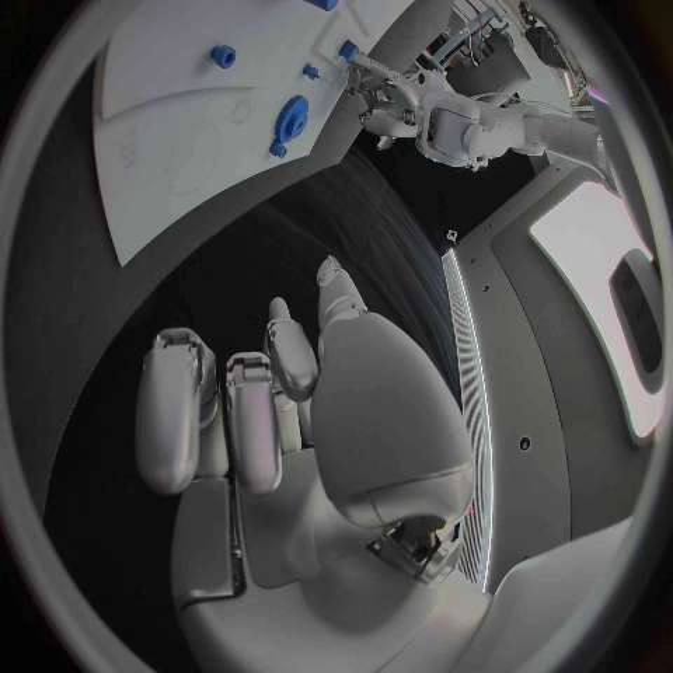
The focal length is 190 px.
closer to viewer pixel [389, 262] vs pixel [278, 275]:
Pixel [278, 275]
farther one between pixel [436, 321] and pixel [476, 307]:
Pixel [476, 307]
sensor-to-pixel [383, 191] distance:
1.79 metres
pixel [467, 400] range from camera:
1.33 metres
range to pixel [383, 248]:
1.16 metres
